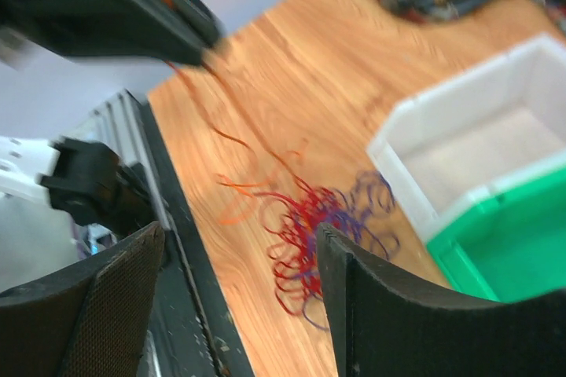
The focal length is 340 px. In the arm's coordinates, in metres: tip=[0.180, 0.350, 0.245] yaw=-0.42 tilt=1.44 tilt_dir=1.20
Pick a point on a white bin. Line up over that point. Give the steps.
White bin: pixel (489, 131)
Spot straight below the gripper: (333, 324)
Offset right in the image ≈ 0.191 m
Offset up in the image ≈ 0.181 m
Image right, in the arm's axes = (cos(yaw), sin(yaw)) = (cos(-0.42), sin(-0.42)) = (0.913, -0.408)
Image up, in the arm's axes = (-sin(yaw), cos(yaw)) = (0.408, 0.913)
Move = offset right × image right + offset up × image up = 0.191 × (0.913, -0.408) + 0.181 × (0.408, 0.913) = (0.248, 0.087) m
Goal = tip + move = (0.180, 0.350) + (0.248, 0.087) = (0.428, 0.437) m
Distance to move = √(0.248² + 0.087²) = 0.263 m
Lined up before moving (within 0.02 m)? 0.263 ≥ 0.02, so no
